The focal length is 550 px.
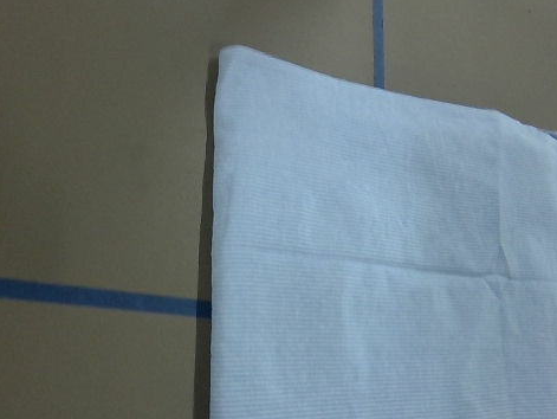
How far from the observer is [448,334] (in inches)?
15.25

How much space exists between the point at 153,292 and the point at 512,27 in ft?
1.367

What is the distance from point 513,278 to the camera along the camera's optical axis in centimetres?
43.1

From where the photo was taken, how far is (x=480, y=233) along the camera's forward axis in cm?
42.5

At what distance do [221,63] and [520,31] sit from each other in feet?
1.054

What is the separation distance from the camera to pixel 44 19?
306 millimetres

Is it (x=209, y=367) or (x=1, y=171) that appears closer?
(x=1, y=171)

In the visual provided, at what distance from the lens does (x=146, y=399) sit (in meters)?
0.281

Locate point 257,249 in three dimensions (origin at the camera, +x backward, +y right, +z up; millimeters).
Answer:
(-327, -13, -24)

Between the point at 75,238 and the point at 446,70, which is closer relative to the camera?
the point at 75,238

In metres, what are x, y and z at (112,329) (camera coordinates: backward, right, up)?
(-0.281, -0.086, -0.062)

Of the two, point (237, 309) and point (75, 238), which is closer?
point (75, 238)

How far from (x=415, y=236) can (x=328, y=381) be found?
126 mm

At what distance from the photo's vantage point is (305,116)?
369 millimetres

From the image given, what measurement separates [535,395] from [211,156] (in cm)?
29.5

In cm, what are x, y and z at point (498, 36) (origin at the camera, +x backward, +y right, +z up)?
(-50.3, 19.7, 15.5)

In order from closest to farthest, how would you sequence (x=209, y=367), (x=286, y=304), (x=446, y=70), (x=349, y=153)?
(x=209, y=367) → (x=286, y=304) → (x=349, y=153) → (x=446, y=70)

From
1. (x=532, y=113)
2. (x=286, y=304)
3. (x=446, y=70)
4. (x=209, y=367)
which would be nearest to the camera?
(x=209, y=367)

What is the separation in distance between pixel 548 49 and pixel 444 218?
24.3cm

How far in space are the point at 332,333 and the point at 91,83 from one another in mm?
205

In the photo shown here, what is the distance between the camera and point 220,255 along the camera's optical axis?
0.316 m

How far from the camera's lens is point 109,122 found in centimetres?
30.9

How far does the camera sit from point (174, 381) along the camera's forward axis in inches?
11.44
